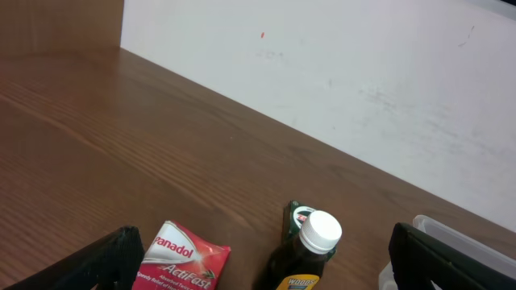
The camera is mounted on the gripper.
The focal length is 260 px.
Question for the scene: gripper goes 30 mm ahead in its facing direction — is the small dark bottle located at <293, 271> still beyond it? Format: JSON
Answer:
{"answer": true}
Please tell me if, in the camera image, the end effector must shift up or down to be aimed at the small dark bottle located at <293, 271>. Format: JSON
Answer:
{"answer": "down"}
How much more must the gripper move forward for its fingers to be level with the white cap located at <321, 229> in mm? No need to be exact. Format: JSON
Answer:
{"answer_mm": 84}
